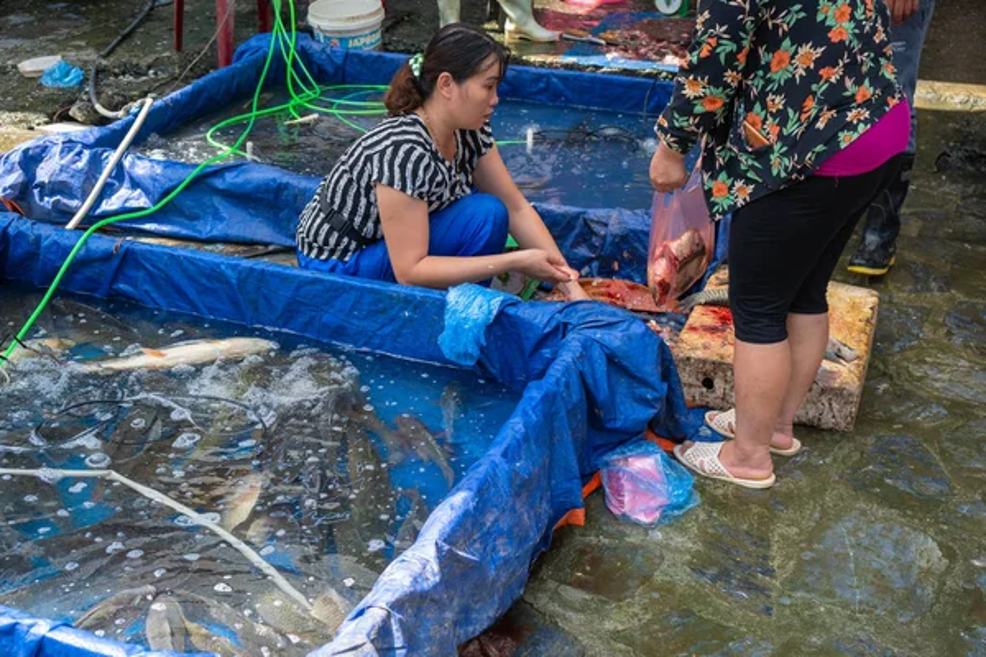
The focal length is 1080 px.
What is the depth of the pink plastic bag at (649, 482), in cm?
305.1
